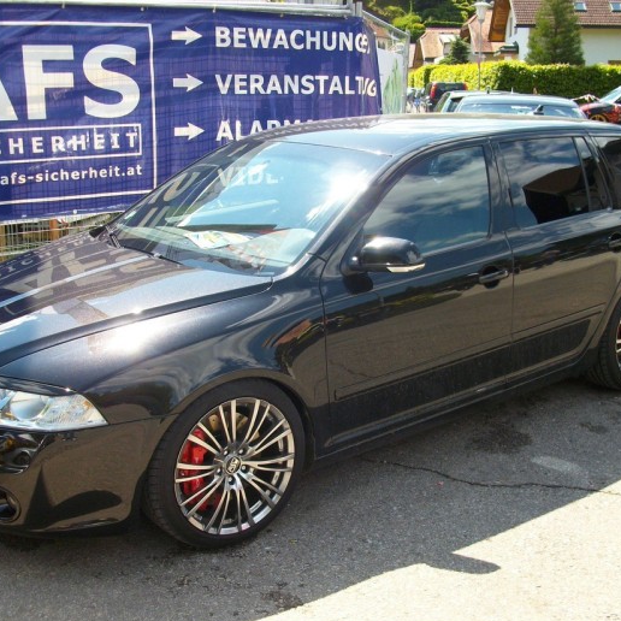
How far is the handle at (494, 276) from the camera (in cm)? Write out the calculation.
Edges: (480, 284), (506, 268)
Physical size ~ 12.7 cm
Size in the image = sqrt((506 - 480)**2 + (284 - 268)**2) = 31 px
Focal length ~ 940 px
Depth = focal length * physical size / size in the image = 940 * 12.7 / 31 = 385.1 cm
